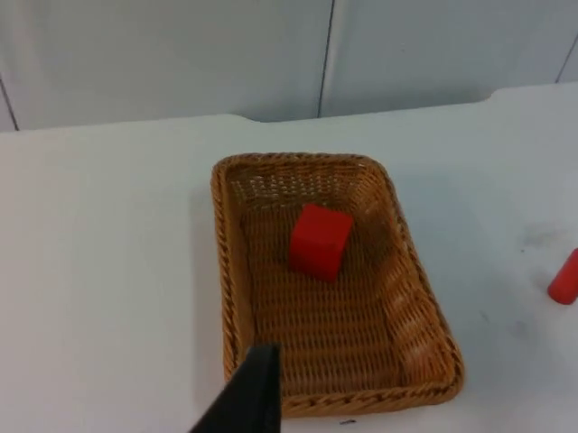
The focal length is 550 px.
**What's the range from the camera to the basket near (226, 271)? Round it.**
~19 inches.

**What distance separates the cube near (321, 242) from the camera? Round it.**
~20 inches.

**Which one is closer to the lens, the surface at (273, 326) or the surface at (460, 82), in this image?**
The surface at (273, 326).

**Which has the larger depth value, the surface at (499, 25) or the surface at (219, 19)?**
The surface at (499, 25).

**Which would the camera see as farther away: the surface at (544, 158) or the surface at (12, 35)?**
The surface at (544, 158).

